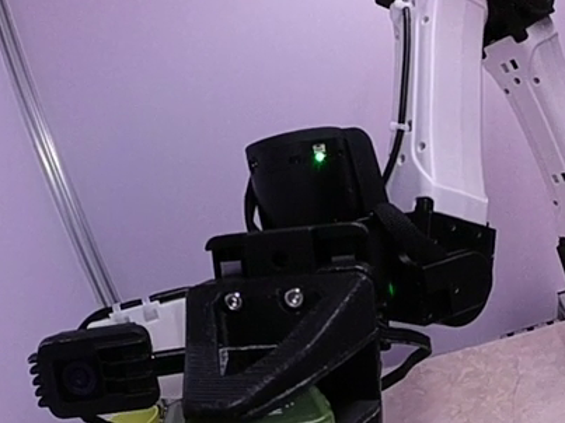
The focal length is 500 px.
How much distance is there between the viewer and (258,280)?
17.2 cm

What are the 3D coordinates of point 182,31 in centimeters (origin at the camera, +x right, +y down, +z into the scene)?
(-15.4, -29.0, 74.7)

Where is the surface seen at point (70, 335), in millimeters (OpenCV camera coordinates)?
(-88, 51, 189)

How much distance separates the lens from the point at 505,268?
2.157 ft

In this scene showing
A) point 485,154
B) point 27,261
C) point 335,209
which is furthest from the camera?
point 27,261

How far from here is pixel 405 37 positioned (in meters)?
0.322

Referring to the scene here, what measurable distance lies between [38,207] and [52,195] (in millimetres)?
51

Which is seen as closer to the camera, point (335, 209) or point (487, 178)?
point (335, 209)

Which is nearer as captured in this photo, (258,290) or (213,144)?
(258,290)

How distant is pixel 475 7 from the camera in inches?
12.38

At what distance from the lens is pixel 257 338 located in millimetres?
161

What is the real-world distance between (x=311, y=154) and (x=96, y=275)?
0.725 metres

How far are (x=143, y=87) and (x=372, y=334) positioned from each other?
722 mm

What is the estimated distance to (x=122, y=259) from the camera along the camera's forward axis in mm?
868

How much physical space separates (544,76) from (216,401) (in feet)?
1.215

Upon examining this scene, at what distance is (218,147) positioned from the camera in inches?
30.19

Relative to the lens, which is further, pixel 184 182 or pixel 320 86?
pixel 184 182

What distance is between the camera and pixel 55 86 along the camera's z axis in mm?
844

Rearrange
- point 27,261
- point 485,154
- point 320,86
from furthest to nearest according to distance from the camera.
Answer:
point 27,261
point 320,86
point 485,154

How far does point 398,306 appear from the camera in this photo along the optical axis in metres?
0.275

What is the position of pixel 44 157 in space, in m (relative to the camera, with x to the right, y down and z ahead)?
(-0.444, -0.109, 0.855)

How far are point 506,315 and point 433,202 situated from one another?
0.483 meters

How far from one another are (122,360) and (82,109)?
29.75 inches
